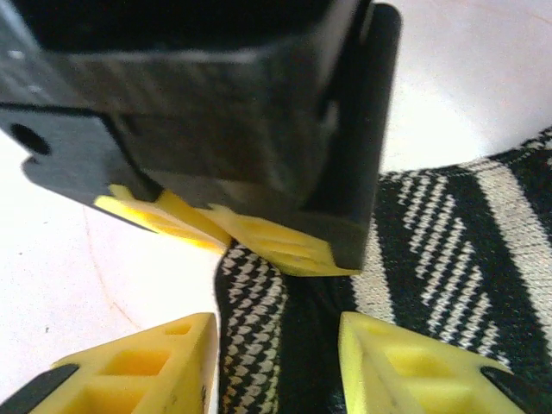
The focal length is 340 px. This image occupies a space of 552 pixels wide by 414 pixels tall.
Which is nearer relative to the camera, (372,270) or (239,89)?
(239,89)

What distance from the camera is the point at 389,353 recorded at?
70 mm

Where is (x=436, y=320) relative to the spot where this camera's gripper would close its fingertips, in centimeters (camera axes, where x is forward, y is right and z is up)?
(1.2, 5.0, -0.2)

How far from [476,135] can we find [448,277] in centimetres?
5.3

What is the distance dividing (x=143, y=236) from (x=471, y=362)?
113mm

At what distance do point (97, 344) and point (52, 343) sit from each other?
0.062 feet

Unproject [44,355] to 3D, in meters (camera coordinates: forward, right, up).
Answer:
(0.124, -0.085, -0.055)

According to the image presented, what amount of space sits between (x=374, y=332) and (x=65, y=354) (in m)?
0.113

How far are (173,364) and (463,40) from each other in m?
0.152

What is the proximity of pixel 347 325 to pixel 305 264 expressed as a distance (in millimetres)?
21

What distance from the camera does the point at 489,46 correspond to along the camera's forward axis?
131mm

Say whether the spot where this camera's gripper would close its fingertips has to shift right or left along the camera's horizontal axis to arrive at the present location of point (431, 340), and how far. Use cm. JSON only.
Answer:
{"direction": "right", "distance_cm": 3.3}

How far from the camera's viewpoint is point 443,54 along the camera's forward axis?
13.3 centimetres

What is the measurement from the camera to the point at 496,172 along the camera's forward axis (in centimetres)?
11.6

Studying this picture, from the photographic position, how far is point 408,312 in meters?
0.108

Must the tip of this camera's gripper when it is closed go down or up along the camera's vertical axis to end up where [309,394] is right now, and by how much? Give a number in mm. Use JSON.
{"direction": "down", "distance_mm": 23}

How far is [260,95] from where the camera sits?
3.0 centimetres

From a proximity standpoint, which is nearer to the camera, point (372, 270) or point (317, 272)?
point (317, 272)

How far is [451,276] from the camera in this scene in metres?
0.109

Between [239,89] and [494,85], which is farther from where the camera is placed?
[494,85]

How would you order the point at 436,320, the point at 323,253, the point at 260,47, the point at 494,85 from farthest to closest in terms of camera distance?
the point at 494,85 > the point at 436,320 > the point at 323,253 > the point at 260,47

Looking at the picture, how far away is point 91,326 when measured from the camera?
12.5cm

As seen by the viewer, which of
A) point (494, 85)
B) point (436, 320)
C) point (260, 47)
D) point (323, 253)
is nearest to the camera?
point (260, 47)

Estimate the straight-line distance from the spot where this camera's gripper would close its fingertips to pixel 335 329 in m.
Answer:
0.024

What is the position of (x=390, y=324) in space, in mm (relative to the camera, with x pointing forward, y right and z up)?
(81, 28, -28)

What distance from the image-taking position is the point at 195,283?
0.403ft

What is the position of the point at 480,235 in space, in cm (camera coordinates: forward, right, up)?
(11.1, 6.8, -0.9)
